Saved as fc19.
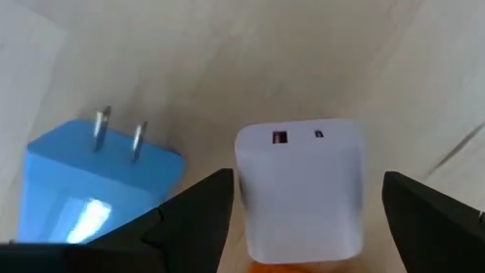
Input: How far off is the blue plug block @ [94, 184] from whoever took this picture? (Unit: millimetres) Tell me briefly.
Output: The depth is 97 mm.
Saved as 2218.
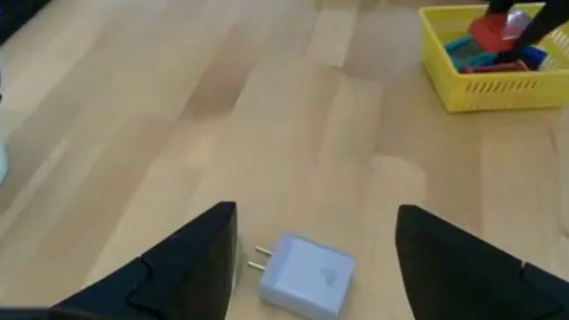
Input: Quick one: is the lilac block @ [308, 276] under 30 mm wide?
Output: no
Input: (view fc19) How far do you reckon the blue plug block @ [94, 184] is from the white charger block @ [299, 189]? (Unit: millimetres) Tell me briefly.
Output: Straight line: 63 mm.
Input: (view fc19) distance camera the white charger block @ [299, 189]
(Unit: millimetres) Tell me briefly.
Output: Looks like 98 mm.
